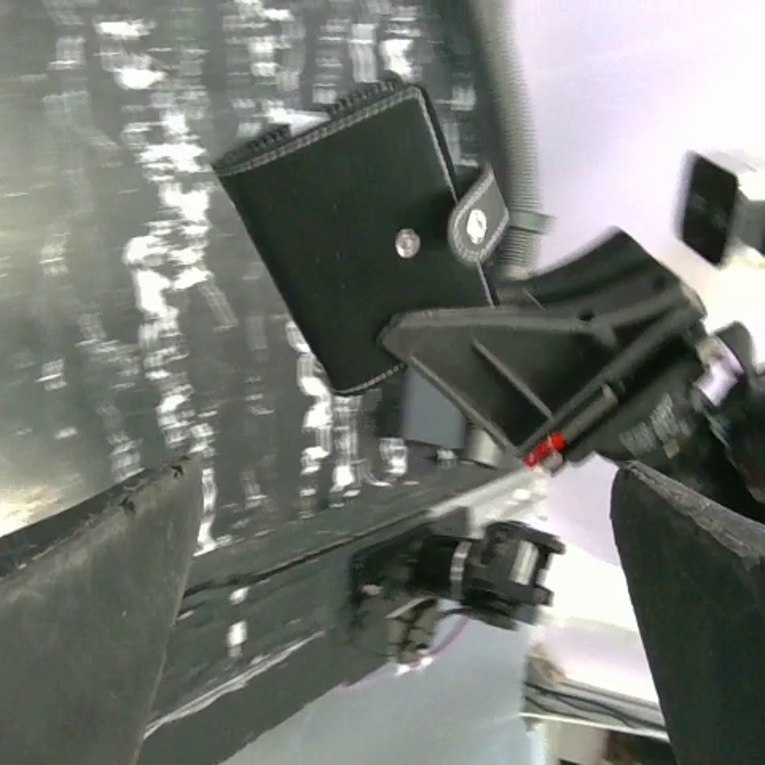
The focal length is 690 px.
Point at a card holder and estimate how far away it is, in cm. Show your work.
Location: (345, 195)
Opposite edges: (275, 283), (456, 187)
Apparent size = sqrt((456 - 275)^2 + (283 - 187)^2) = 205 px
Actual size: about 7.3 cm
Depth = focal length * actual size / apparent size = 690 * 7.3 / 205 = 24.6 cm
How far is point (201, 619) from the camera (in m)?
0.484
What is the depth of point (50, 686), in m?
0.088
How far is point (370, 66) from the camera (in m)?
0.628
